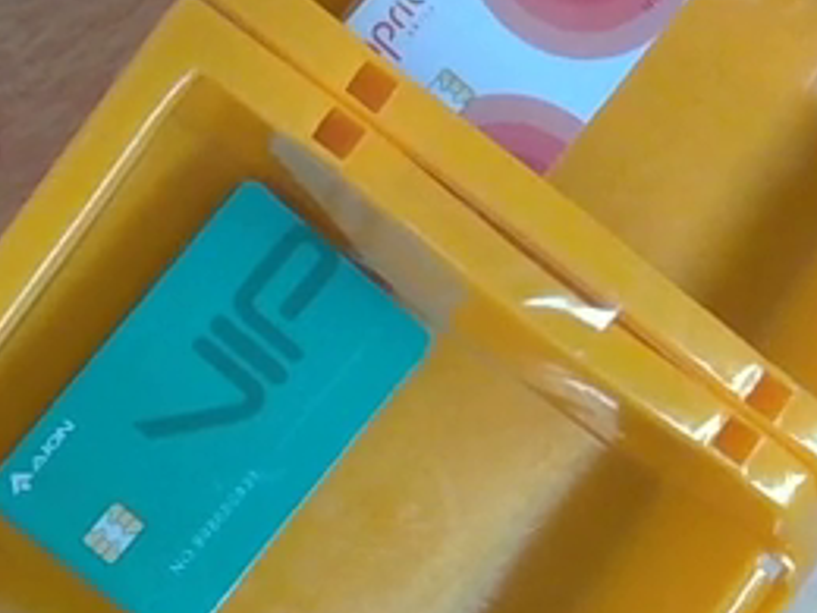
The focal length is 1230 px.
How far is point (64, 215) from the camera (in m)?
0.200
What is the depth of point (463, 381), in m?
0.285
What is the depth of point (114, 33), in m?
0.279
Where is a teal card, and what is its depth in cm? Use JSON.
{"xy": [161, 473], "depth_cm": 25.7}
